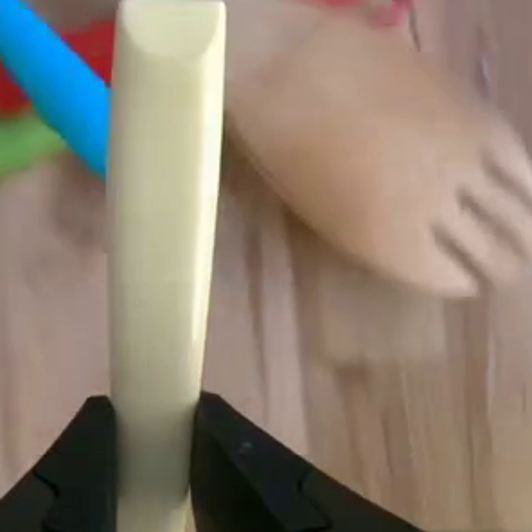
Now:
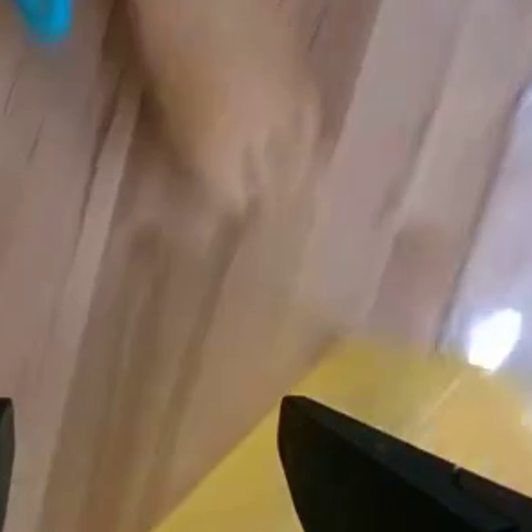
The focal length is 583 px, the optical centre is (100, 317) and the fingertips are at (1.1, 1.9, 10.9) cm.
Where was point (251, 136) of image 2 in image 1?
[436, 210]
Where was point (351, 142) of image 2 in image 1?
out of view
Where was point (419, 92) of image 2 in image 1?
out of view
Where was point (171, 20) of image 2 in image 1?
[276, 120]
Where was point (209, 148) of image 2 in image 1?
[380, 240]
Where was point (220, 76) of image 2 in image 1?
[362, 158]
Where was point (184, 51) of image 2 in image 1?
[309, 145]
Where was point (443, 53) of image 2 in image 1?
out of view
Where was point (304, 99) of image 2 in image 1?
[492, 138]
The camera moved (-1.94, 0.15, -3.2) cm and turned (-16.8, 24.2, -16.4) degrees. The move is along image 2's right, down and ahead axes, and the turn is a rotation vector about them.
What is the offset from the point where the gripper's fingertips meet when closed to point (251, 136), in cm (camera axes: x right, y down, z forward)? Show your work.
Same point in image 1: (436, 210)
Lens distortion: small
Corrected for the turn = (436, 210) rotated by (16.8, -24.2, 16.4) degrees = (211, 111)
Disparity in x = 211 − 251 = -40 px
Pixels from centre = 211 − 100 = 111 px
Depth = (focal length × move right − pixels from centre × move ahead) / disparity = (583 × (-1.94) − 111 × (-3.2)) / (-40) = (-1131.02 − (-355.2)) / (-40) = -775.82 / (-40) = 19.4 cm
Right of the camera = (x − centre x) × depth / focal length = (251 − 100) × 19.4 / 583 = 5.0 cm
Down from the camera = (y − centre y) × depth / focal length = (136 − 317) × 19.4 / 583 = -6.0 cm
From the fingertips = (right, down, depth) − fingertips = (5.0, -6.0, 19.4) − (1.1, 1.9, 10.9) = (3.9, -7.9, 8.5) cm
Between the fingers? no
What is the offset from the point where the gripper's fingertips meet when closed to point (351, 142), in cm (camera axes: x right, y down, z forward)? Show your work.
Same point in image 1: out of view, so can't triangulate
Depth ≈ 24.9 cm
Right of the camera = (x − centre x) × depth / focal length = (351 − 100) × 24.9 / 583 = 10.7 cm
Down from the camera = (y − centre y) × depth / focal length = (142 − 317) × 24.9 / 583 = -7.5 cm
From the fingertips = (right, down, depth) − fingertips = (10.7, -7.5, 24.9) − (1.1, 1.9, 10.9) = (9.6, -9.4, 14.0) cm
Between the fingers? no
